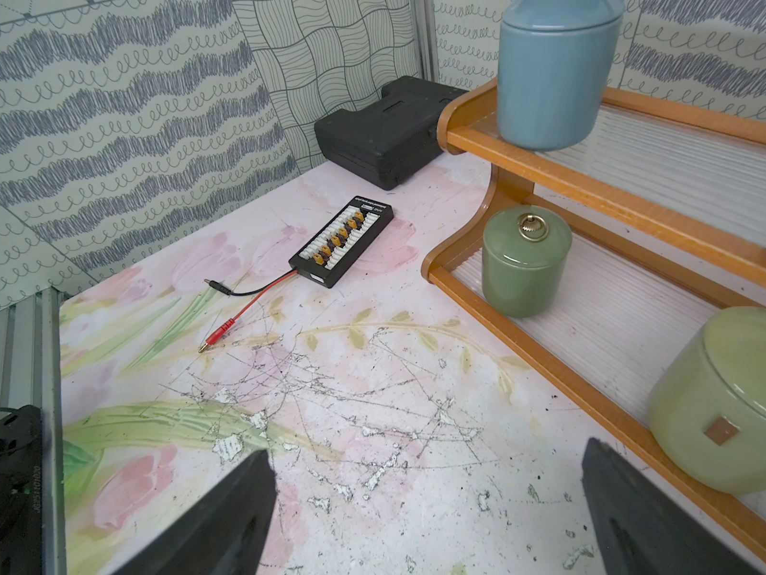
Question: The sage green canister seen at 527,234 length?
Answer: Measured end to end, the sage green canister seen at 527,234 is approximately 9.5 centimeters.

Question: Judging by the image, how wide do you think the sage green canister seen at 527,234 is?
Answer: The width of the sage green canister seen at 527,234 is 6.7 centimeters.

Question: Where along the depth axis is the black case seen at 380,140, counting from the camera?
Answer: Seen from the camera, the black case seen at 380,140 lies at a depth of 48.2 centimeters.

